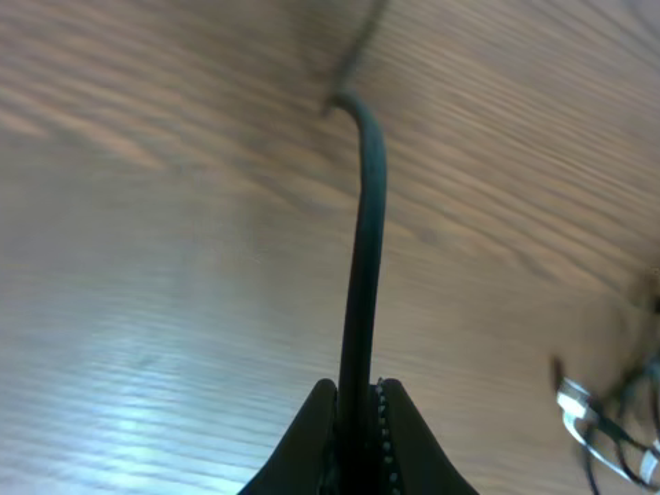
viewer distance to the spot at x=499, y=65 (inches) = 12.4
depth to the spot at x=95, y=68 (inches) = 10.0
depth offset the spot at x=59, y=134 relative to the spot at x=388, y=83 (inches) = -1.7
